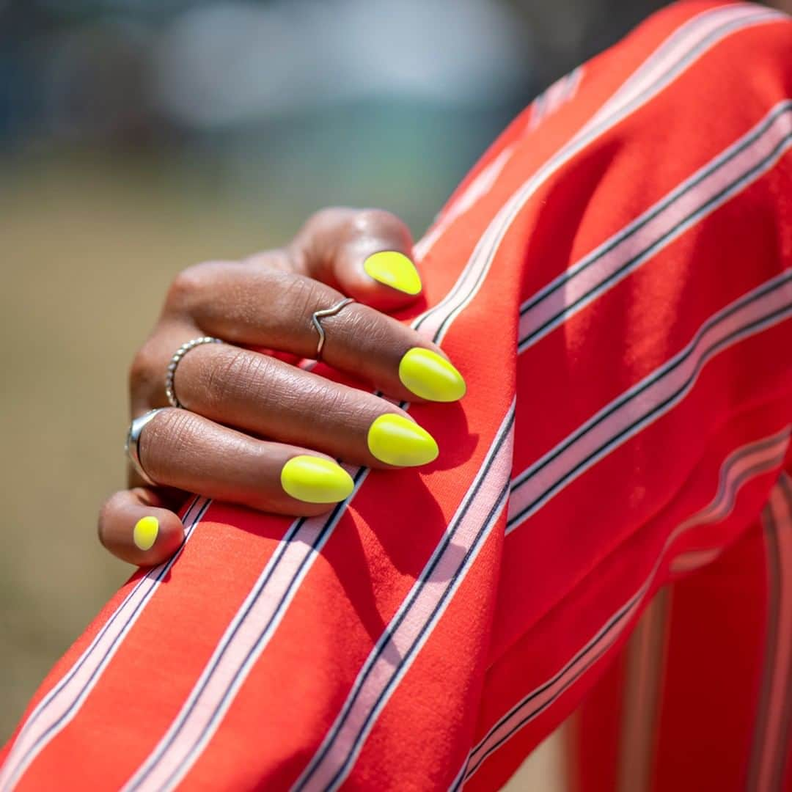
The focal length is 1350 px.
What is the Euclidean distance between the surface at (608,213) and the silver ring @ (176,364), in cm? 11 centimetres or so.
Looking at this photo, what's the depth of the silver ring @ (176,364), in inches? 12 inches from the camera.
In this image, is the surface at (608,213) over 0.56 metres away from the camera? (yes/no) no
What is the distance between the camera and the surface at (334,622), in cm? Around 27 centimetres.
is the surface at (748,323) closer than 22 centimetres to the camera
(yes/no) no
